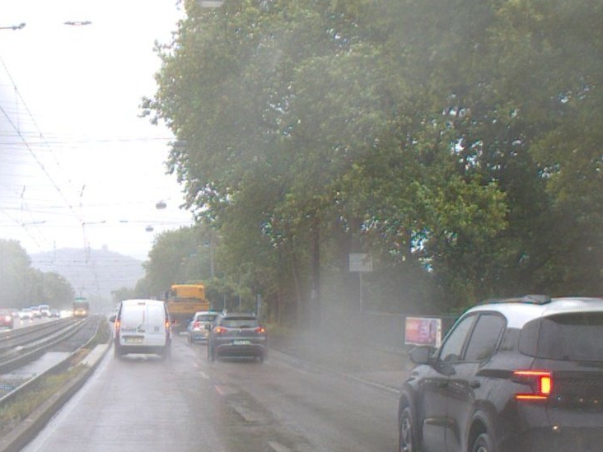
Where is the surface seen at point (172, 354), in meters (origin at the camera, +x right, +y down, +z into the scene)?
(-3.82, 3.62, 39.16)

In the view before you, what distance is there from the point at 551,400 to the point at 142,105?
46.6 m

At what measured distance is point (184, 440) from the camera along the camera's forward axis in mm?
15435

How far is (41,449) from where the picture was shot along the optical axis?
13850 mm

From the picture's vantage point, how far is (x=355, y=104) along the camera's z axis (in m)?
51.7

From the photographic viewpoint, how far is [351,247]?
61.5 m

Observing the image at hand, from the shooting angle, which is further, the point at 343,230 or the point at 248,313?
the point at 343,230

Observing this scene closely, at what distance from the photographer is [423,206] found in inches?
2082

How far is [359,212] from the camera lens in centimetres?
6059

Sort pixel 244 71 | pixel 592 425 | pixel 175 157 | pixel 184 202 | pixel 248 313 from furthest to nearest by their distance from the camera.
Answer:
pixel 184 202
pixel 175 157
pixel 244 71
pixel 248 313
pixel 592 425

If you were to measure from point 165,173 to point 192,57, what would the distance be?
8.79m

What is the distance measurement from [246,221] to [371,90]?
23.0m

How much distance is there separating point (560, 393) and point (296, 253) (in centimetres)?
6495

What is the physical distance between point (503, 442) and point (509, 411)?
17.8 inches

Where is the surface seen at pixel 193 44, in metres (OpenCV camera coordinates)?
(-4.32, -6.88, 53.22)

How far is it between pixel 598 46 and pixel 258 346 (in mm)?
15107

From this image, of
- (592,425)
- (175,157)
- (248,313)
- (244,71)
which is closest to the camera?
(592,425)

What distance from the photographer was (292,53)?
55896mm

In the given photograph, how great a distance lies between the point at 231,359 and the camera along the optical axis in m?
39.1

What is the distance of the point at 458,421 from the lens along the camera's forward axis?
28.5 ft

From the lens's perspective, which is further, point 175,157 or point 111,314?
point 175,157

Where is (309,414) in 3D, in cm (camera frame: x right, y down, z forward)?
(12, 262, 1941)
